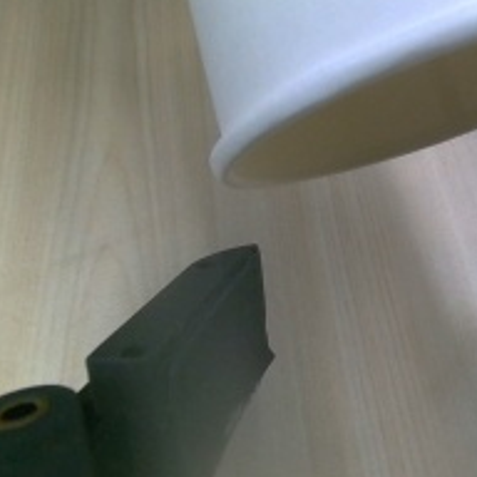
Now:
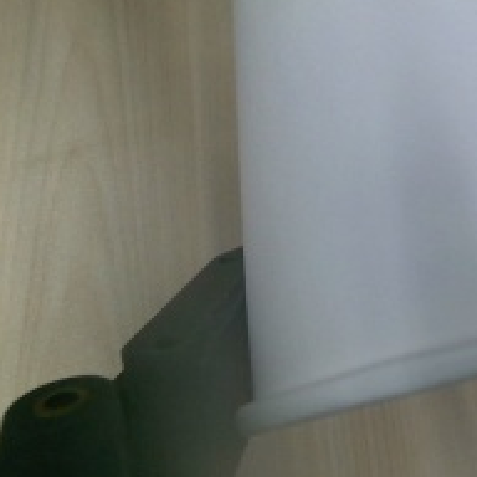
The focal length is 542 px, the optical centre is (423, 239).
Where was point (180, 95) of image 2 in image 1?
[201, 184]
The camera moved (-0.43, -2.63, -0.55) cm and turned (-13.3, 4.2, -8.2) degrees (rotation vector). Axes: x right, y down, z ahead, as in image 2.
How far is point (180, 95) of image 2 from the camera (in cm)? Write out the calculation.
In image 1: (201, 184)
Lens distortion: small
With the camera's turn undone = (201, 184) rotated by (13.3, -4.2, 8.2) degrees = (158, 9)
Shift in y = 9 - 95 = -86 px
Pixels from centre = 9 - 239 = -230 px
Depth = (focal length × move down - pixels from centre × move ahead) / shift = (542 × (-2.63) - (-230) × (-0.55)) / (-86) = (-1425.46 - 126.5) / (-86) = -1551.96 / (-86) = 18.0 cm
